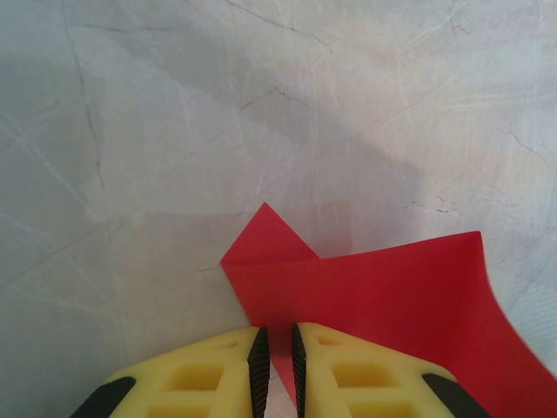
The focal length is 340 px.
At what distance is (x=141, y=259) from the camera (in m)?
0.068

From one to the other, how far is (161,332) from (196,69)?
0.182 ft

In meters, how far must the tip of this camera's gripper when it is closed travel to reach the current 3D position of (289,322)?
0.006

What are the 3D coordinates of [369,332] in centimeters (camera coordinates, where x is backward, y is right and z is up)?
(-10.8, 3.0, -3.9)

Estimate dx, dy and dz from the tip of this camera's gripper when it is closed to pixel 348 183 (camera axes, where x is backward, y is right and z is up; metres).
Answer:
(-0.007, 0.021, 0.043)

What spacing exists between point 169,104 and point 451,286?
10.9 centimetres

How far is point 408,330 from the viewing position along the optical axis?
0.115 meters

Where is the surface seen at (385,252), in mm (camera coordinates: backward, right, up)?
(-105, 34, -13)

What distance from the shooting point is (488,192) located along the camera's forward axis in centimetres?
15.6

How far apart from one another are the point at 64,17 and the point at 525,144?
19.7 cm

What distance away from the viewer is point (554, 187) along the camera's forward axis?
8.25 inches

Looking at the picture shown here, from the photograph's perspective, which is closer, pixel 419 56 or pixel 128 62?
pixel 128 62

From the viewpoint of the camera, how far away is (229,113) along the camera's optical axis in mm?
73

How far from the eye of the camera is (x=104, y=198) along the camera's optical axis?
62mm

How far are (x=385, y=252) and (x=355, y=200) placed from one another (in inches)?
0.75

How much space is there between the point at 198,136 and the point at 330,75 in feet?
0.130

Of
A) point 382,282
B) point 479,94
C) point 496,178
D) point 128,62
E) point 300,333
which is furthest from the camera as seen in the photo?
point 496,178

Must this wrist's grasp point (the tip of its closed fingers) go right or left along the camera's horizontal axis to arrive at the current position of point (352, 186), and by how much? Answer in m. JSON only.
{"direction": "right", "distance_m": 0.022}

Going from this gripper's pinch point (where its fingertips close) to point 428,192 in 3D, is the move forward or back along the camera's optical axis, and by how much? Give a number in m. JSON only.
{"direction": "forward", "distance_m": 0.033}

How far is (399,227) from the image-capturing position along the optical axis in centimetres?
11.9

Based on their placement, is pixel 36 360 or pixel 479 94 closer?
pixel 36 360

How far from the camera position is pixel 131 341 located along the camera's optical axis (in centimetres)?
7.0

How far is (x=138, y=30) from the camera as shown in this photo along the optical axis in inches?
2.37

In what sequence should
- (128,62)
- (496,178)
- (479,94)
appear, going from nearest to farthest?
(128,62) < (479,94) < (496,178)

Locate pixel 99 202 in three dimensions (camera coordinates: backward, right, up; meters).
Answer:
(-0.062, -0.032, 0.001)

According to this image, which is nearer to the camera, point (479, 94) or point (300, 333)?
point (300, 333)

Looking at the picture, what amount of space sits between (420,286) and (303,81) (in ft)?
0.252
